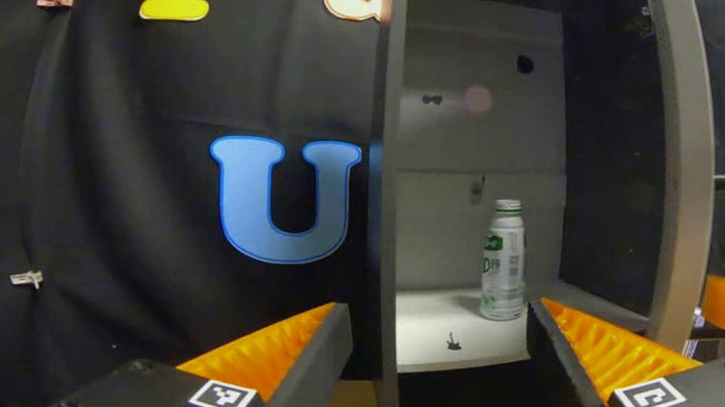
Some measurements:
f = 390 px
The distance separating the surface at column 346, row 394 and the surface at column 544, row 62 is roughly 94.0 centimetres.
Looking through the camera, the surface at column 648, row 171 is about 42.6 centimetres away.
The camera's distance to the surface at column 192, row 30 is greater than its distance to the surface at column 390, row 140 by 38.8 centimetres.
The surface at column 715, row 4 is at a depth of 73.3 centimetres.
